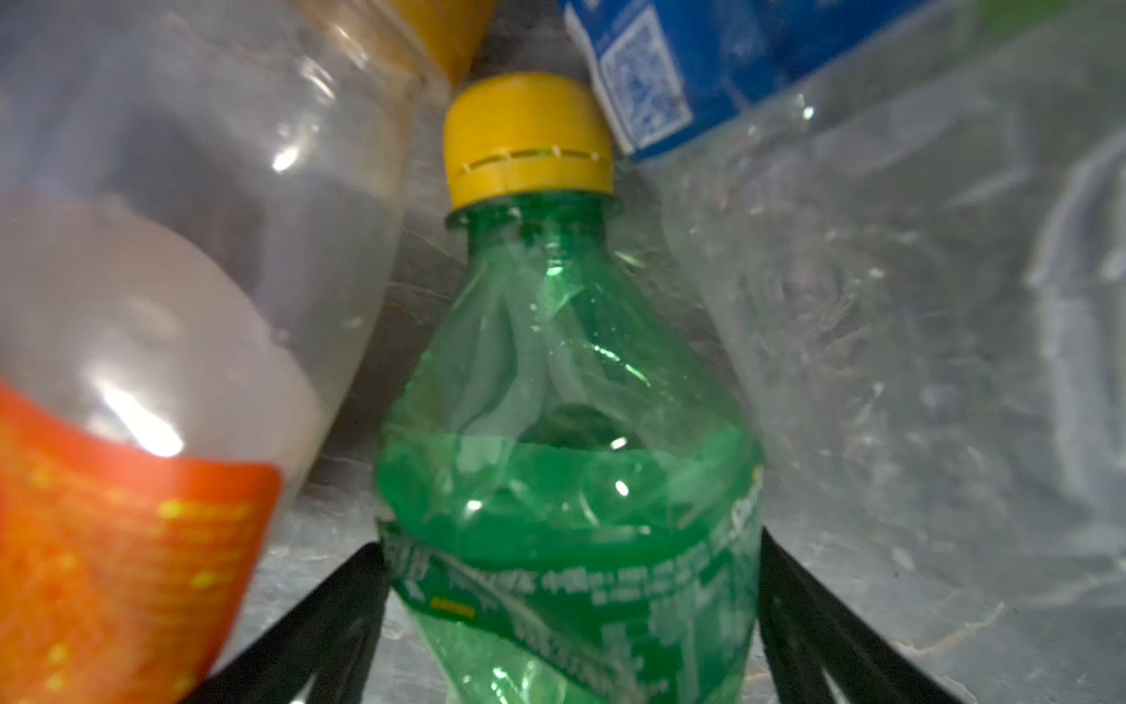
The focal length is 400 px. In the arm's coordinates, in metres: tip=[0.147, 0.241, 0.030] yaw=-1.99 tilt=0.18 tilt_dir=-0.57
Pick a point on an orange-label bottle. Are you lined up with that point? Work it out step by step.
Orange-label bottle: at (131, 534)
Going straight down, the gripper lands at: (562, 501)
Gap right in the image ≈ -0.056 m
Gap up in the image ≈ 0.038 m, ignoring height (the point only appears below the landing spot because of the viewpoint)
Image right, in the arm's axes = (cos(yaw), sin(yaw)) = (cos(-1.99), sin(-1.99)) = (-0.407, -0.913)
Image up, in the arm's axes = (-sin(yaw), cos(yaw)) = (0.913, -0.407)
Move = gap right * image right + gap up * image up = -0.056 * (-0.407, -0.913) + 0.038 * (0.913, -0.407) = (0.057, 0.036) m
New position = tip + move = (0.147, 0.241) + (0.057, 0.036) = (0.204, 0.277) m
Length of the move = sqrt(0.057^2 + 0.036^2) = 0.067 m
Lined up (within 0.02 m)? 0.067 >= 0.02, so no
